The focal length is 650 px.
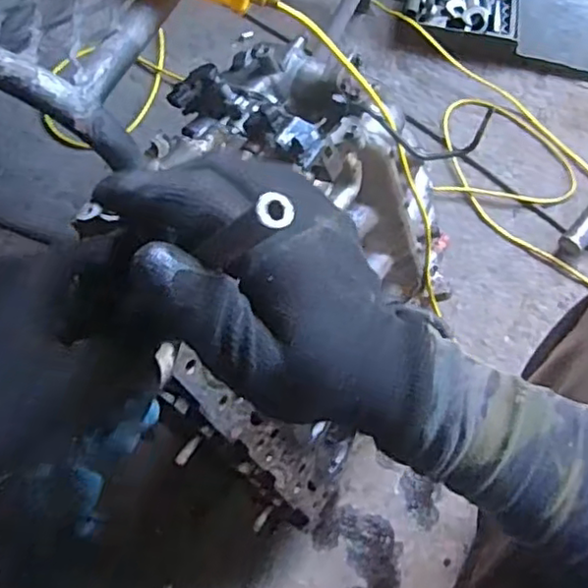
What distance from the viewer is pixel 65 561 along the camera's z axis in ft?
2.56

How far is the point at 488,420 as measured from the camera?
0.30m

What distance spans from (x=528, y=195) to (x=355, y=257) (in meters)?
0.76

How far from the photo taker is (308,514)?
72.6cm

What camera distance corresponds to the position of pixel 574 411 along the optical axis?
321mm

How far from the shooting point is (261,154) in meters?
0.50

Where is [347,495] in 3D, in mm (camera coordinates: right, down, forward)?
(70, 223, 820)

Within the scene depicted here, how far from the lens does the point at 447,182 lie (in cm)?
97.7

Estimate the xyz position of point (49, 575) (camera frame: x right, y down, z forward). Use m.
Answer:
(-0.237, 0.270, 0.771)

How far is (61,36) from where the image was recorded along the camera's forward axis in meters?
0.46

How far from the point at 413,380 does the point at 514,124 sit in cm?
81.2

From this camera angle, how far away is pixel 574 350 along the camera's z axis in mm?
430

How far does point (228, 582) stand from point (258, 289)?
2.027ft

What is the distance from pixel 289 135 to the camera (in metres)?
0.48

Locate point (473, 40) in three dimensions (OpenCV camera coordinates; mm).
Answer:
(312, -440, 1033)

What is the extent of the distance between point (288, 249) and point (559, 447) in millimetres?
159
